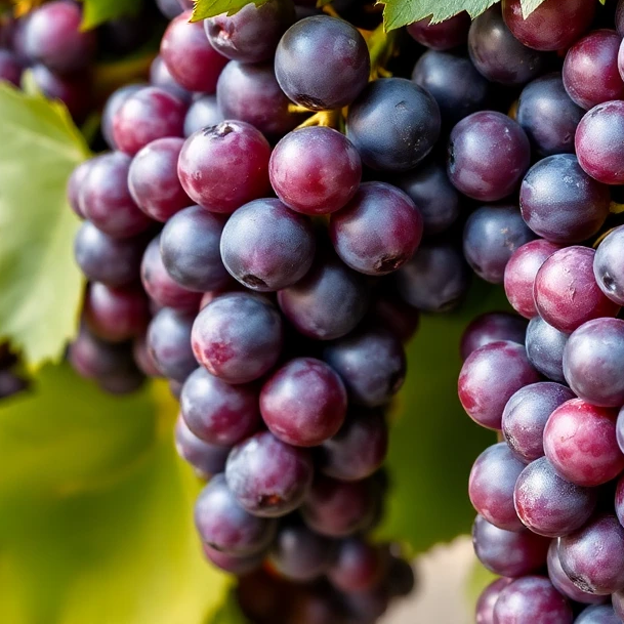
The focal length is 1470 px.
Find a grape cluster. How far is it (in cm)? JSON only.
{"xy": [266, 281], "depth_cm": 27.6}
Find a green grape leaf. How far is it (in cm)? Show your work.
Pixel: (26, 219)
Edge pixels: (12, 87), (37, 365)
Size in pixels = sqrt((37 - 12)^2 + (365 - 87)^2) = 279 px
Physical size: about 7.0 cm
Depth = focal length * physical size / size in pixels = 1470 * 7.0 / 279 = 36.9 cm
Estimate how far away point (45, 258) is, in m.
0.368
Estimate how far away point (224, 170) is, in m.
0.277
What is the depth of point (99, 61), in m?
0.372
